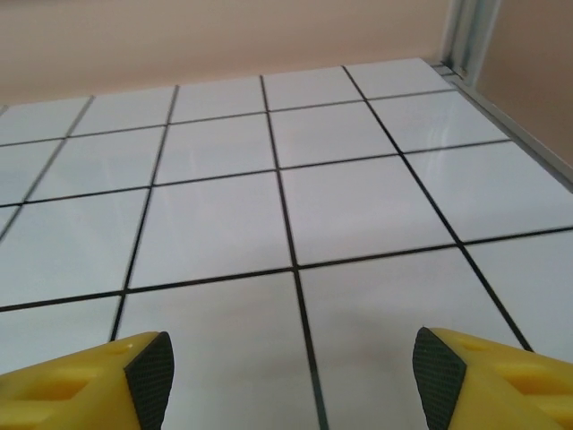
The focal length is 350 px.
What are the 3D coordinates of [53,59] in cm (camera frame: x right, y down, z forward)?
(-27.5, -18.8, 41.2)

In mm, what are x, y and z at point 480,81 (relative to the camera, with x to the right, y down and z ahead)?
(236, -168, 426)

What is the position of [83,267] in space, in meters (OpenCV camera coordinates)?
(-0.128, 0.031, 0.222)

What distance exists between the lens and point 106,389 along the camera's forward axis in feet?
0.209

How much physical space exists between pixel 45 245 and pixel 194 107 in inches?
8.00

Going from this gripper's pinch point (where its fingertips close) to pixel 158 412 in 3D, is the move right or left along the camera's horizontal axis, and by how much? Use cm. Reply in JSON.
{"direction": "left", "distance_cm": 3.3}

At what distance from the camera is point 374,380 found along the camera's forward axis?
16.0 cm

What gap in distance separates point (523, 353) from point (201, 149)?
0.286 metres

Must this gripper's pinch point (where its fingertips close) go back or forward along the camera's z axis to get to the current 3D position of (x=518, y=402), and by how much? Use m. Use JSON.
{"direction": "back", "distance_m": 0.036}

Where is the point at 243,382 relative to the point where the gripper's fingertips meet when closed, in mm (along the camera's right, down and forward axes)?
(-22, 42, 70)

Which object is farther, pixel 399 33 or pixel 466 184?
pixel 399 33

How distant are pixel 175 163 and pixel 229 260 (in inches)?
4.88

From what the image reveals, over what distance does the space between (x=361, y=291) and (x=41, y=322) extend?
7.01 inches

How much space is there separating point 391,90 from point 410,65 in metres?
0.070

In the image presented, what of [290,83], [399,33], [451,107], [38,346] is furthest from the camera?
[399,33]

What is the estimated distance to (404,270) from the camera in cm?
20.3

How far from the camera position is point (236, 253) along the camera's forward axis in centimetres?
22.2

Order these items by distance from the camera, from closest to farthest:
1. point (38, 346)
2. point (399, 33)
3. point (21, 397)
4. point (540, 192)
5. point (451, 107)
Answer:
point (21, 397) → point (38, 346) → point (540, 192) → point (451, 107) → point (399, 33)

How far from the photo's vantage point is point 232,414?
0.154 m

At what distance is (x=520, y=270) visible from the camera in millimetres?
198

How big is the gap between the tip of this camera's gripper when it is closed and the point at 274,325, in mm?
94

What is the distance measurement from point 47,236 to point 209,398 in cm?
17.2

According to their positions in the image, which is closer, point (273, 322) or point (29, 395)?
point (29, 395)

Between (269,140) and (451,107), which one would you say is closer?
(269,140)

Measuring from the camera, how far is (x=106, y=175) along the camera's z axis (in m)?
0.294

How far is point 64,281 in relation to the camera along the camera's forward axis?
21.4cm

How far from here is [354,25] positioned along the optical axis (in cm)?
43.1
